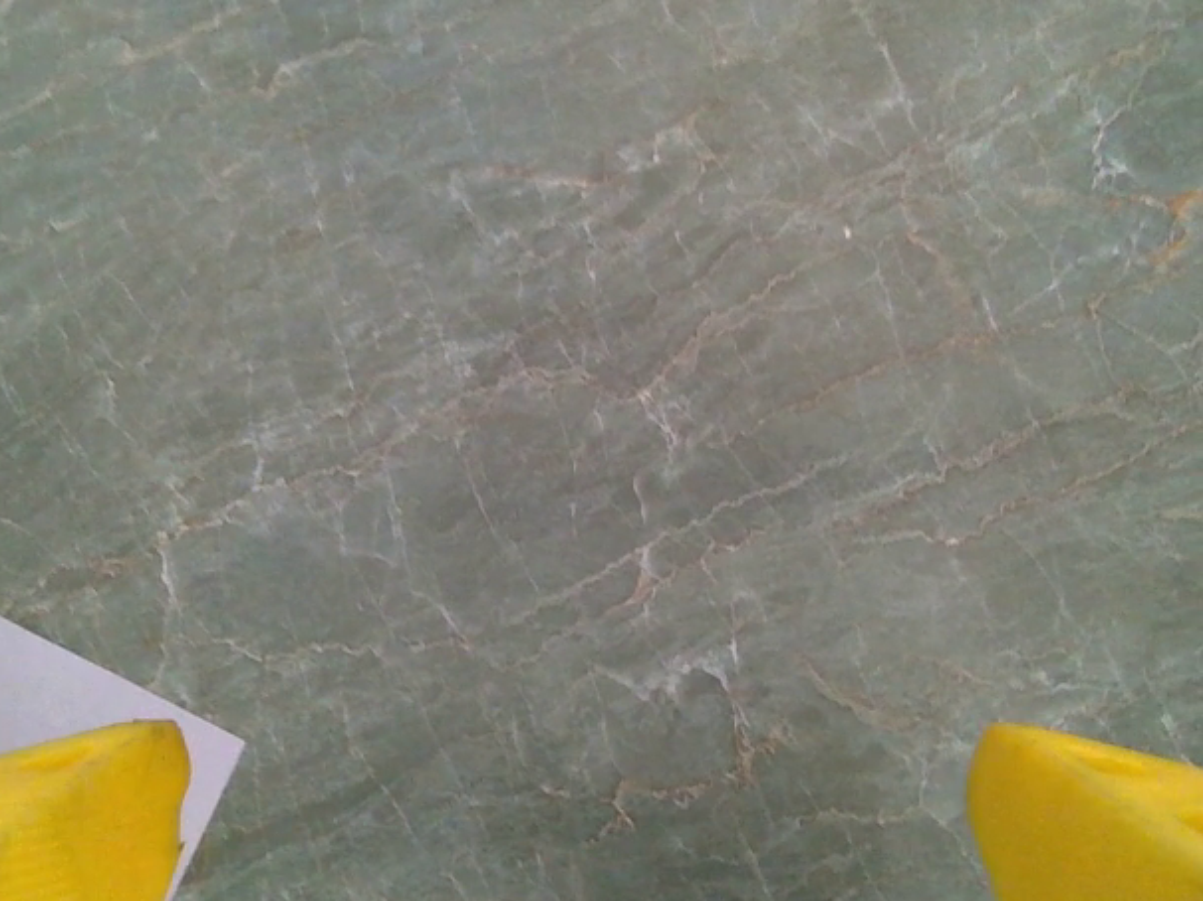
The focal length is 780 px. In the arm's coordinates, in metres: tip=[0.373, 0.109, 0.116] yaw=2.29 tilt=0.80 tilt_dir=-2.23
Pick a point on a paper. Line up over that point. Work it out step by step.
Paper: at (10, 689)
Going straight down, the gripper lands at: (658, 747)
Gap right in the picture ~ -0.184 m
Gap up in the picture ~ 0.015 m
Picture right, in the arm's axes = (cos(yaw), sin(yaw)) = (cos(2.29), sin(2.29)) = (-0.659, 0.752)
Picture up, in the arm's axes = (-sin(yaw), cos(yaw)) = (-0.752, -0.659)
Move = gap right * picture right + gap up * picture up = -0.184 * (-0.659, 0.752) + 0.015 * (-0.752, -0.659) = (0.110, -0.148) m
New position = tip + move = (0.373, 0.109) + (0.110, -0.148) = (0.483, -0.039) m
Length of the move = sqrt(0.110**2 + (-0.148)**2) = 0.184 m
Lined up to begin with (within 0.02 m)? 0.184 >= 0.02, so no
